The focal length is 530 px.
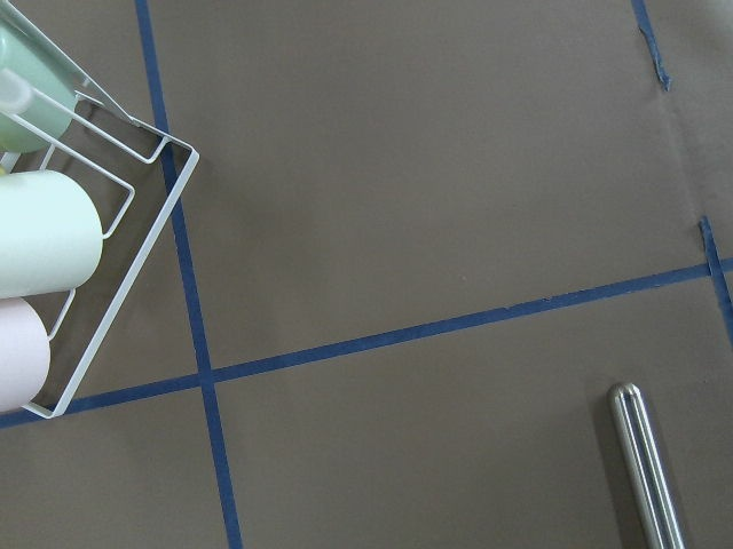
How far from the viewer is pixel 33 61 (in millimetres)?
300

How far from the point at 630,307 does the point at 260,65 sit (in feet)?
1.14

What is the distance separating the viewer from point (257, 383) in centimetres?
40.1

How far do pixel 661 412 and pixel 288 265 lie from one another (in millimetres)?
303

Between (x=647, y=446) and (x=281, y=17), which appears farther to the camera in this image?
(x=281, y=17)

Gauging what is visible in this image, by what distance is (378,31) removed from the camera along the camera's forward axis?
0.43 metres

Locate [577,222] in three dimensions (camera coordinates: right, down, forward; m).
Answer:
(0.164, -0.043, 0.416)

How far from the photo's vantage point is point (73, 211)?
1.013 ft

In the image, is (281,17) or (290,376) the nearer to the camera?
(290,376)

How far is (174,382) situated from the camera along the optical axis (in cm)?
40.0

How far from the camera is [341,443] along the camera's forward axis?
39.6 centimetres

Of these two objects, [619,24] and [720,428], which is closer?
[720,428]

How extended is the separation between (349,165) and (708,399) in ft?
1.07

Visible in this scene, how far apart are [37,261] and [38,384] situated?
0.08 metres

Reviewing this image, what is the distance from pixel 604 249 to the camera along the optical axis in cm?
41.3

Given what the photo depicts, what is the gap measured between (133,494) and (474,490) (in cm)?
25.1

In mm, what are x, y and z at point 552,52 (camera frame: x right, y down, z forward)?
(150, -183, 431)

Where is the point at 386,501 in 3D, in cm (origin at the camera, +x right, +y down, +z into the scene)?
(1.4, 16.5, 39.1)

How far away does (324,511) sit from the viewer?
0.39m

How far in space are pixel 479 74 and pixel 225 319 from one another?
0.28 m

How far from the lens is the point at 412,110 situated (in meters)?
0.42
